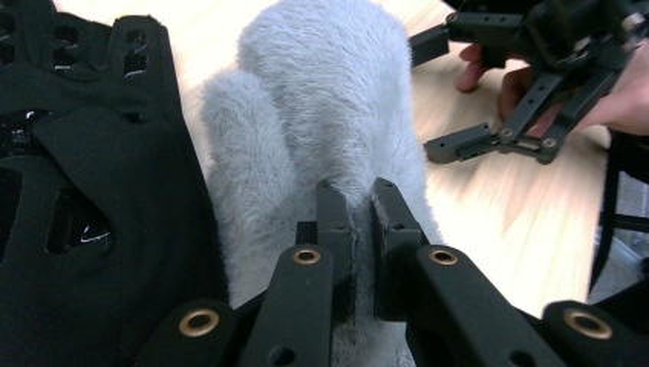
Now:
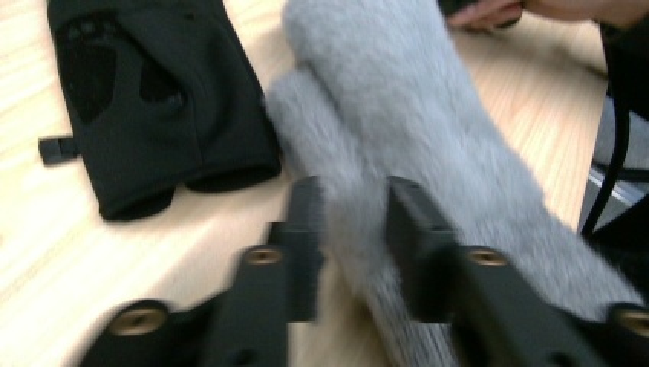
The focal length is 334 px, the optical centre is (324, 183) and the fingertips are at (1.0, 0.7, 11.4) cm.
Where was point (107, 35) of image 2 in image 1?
[15, 150]
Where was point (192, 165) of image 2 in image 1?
[104, 361]
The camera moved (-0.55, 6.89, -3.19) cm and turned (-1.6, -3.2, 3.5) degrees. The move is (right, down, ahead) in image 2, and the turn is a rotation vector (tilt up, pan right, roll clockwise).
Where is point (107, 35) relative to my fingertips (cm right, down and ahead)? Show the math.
Same point in image 1: (15, 150)
Lens distortion: small
With the camera's turn undone = (15, 150) rotated by (1.6, 3.2, -3.5) degrees = (46, 160)
Parallax in y = 160 - 35 = 125 px
Pixels from centre = 160 - 183 = -23 px
Depth = (focal length * move down - pixels from centre * move ahead) / parallax = (334 * 6.89 - (-23) * (-3.19)) / 125 = (2301.26 - 73.37) / 125 = 2227.89 / 125 = 17.8 cm
Right of the camera: about -11.7 cm
Down from the camera: about -8.0 cm
From the fingertips = (right, down, depth) - fingertips = (-11.7, -8.0, 17.8) - (1.0, 0.7, 11.4) = (-12.7, -8.7, 6.4) cm
Would the fingertips close on that exact spot? no
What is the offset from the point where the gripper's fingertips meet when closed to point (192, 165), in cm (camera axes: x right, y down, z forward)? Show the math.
Same point in image 1: (104, 361)
Lens distortion: small
With the camera's turn undone = (104, 361) rotated by (1.6, 3.2, -3.5) degrees = (143, 355)
Parallax in y = 355 - 165 = 190 px
Pixels from centre = 355 - 183 = 172 px
Depth = (focal length * move down - pixels from centre * move ahead) / parallax = (334 * 6.89 - 172 * (-3.19)) / 190 = (2301.26 - (-548.68)) / 190 = 2849.94 / 190 = 15.0 cm
Right of the camera = (x - centre x) * depth / focal length = (192 - 324) * 15.0 / 334 = -5.9 cm
Down from the camera = (y - centre y) * depth / focal length = (165 - 183) * 15.0 / 334 = -0.8 cm
From the fingertips = (right, down, depth) - fingertips = (-5.9, -0.8, 15.0) - (1.0, 0.7, 11.4) = (-6.9, -1.5, 3.6) cm
Would the fingertips close on that exact spot? no
